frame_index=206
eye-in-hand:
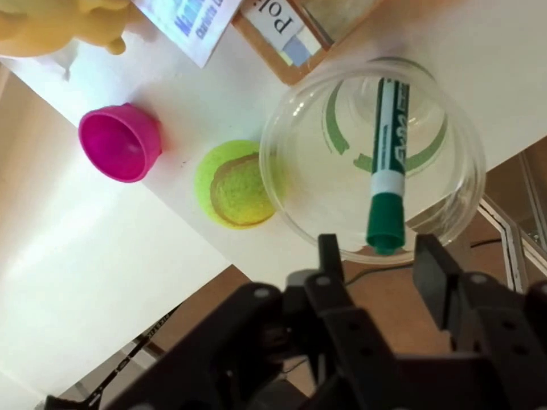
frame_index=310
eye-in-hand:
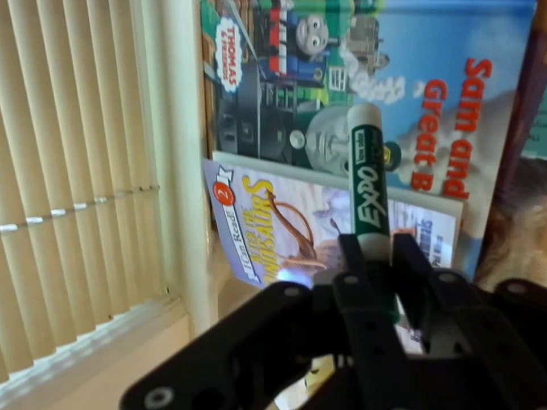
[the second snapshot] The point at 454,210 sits 27.4 centimeters from the camera.
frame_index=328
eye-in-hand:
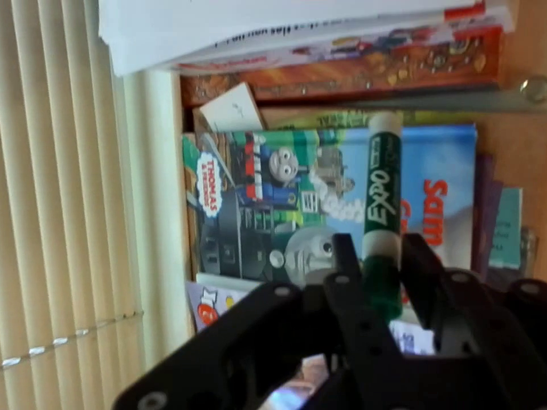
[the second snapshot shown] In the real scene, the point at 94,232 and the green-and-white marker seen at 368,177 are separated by 29.0 centimeters, point to point.
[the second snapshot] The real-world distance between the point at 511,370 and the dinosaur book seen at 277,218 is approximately 29.2 centimeters.
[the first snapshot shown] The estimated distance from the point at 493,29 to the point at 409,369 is 19.8 centimeters.
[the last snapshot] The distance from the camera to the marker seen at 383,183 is 18.0 centimeters.
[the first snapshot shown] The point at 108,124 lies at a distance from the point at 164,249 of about 45.3 centimeters.
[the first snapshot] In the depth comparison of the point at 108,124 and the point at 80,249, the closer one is the point at 108,124.
